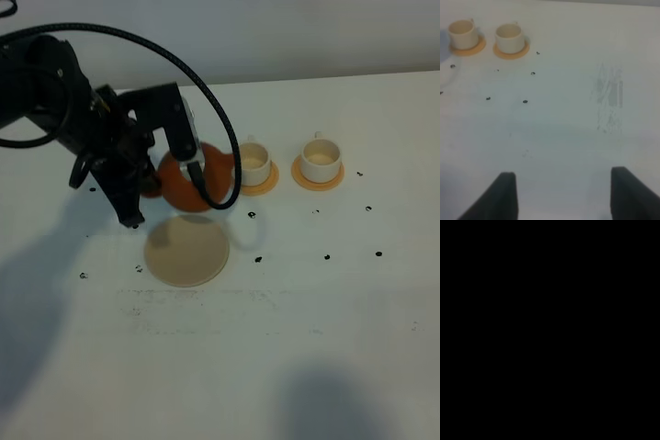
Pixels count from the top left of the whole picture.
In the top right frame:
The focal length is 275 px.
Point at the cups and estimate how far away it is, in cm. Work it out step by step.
Location: (462, 33)
Opposite edges: (461, 20), (466, 49)
Apparent span = √((466 − 461)² + (49 − 20)²) = 29 px
True span ≈ 6.0 cm
Distance from the camera = focal length × true span ÷ apparent span = 275 × 6.0 ÷ 29 = 56.9 cm
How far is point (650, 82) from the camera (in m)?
0.496
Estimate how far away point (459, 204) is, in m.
0.360
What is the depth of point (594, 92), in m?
0.484
